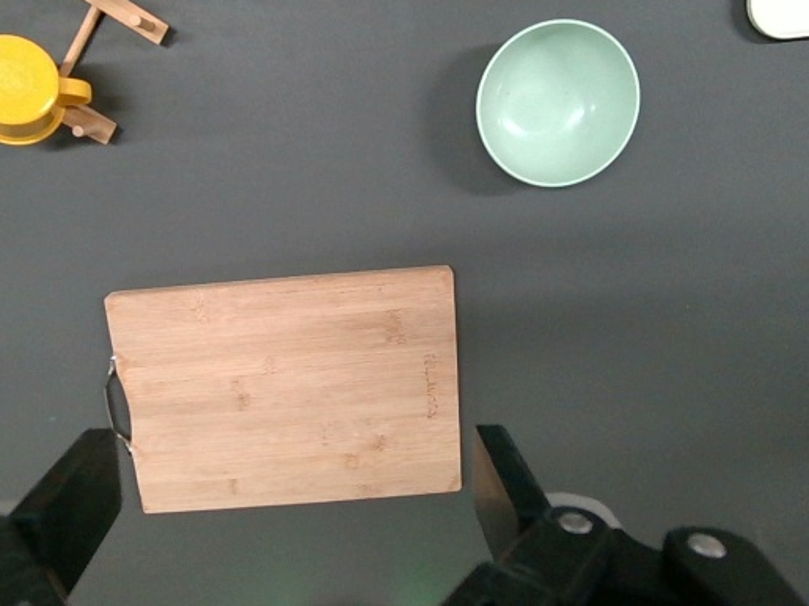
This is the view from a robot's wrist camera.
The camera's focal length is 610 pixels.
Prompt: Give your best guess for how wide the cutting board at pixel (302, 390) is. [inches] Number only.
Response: 12.8

